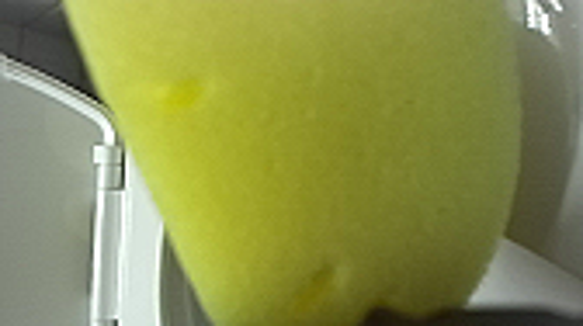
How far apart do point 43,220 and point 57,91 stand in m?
0.120

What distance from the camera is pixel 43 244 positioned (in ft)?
0.926

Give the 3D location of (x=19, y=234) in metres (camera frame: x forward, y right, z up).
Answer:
(0.273, -0.240, -0.062)

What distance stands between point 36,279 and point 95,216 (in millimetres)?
72

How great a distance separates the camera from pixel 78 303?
11.62 inches

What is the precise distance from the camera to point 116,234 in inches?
11.57

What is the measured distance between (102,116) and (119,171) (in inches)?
2.22

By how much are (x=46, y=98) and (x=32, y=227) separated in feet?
0.395

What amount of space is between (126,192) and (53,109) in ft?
0.340

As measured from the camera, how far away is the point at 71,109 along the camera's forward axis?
29.3 centimetres

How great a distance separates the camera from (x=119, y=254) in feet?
0.964

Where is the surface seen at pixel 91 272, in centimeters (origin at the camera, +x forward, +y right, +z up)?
(30.1, -19.1, -10.6)

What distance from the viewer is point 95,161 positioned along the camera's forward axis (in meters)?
0.300

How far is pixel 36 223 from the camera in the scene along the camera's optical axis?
0.280 metres

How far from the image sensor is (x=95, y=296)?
0.964 ft

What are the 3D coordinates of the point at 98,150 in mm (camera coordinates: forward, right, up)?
(299, -182, 15)

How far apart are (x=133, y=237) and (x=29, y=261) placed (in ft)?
0.314

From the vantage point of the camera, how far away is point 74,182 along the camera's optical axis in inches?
11.60
